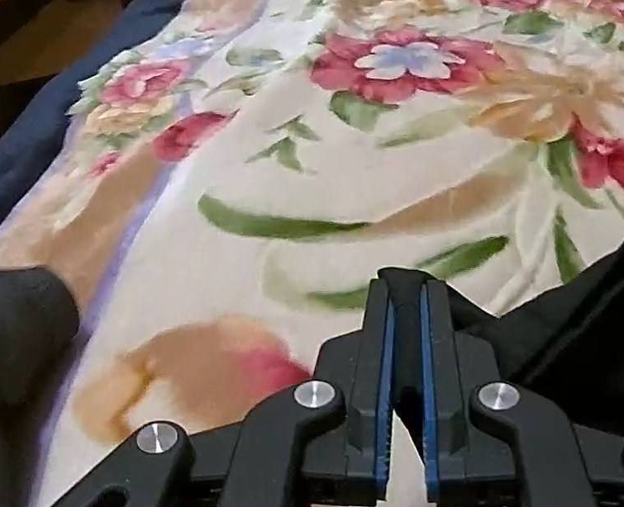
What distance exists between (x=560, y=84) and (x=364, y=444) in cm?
46.0

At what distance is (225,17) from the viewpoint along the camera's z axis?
702 millimetres

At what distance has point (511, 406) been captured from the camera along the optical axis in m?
0.076

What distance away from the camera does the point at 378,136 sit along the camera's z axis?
1.296 ft

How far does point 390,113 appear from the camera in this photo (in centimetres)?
41.9

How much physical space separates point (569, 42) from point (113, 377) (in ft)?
1.829

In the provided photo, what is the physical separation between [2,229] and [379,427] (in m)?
0.410

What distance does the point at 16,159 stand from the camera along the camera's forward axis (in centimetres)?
45.6

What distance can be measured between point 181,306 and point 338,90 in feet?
0.863

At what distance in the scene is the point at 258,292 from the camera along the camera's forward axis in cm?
29.9

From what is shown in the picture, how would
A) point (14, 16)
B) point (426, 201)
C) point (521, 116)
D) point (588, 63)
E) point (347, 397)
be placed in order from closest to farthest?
point (347, 397) → point (426, 201) → point (521, 116) → point (588, 63) → point (14, 16)

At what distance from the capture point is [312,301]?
11.33 inches

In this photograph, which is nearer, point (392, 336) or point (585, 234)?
point (392, 336)

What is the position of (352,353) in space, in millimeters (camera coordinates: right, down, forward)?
(7, 19, 96)

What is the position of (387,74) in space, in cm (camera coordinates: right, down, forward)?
(7.1, -17.3, 47.2)

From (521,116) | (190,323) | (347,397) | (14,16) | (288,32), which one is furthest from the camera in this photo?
(14,16)

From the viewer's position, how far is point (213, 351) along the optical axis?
27.3 centimetres

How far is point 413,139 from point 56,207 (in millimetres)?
302

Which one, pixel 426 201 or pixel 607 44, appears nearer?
pixel 426 201

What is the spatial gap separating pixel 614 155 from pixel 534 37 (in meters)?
0.250

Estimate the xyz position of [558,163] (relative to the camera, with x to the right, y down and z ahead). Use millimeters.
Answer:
(183, -64, 345)

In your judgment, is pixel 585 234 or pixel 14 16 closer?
pixel 585 234

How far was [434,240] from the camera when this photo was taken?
308 mm
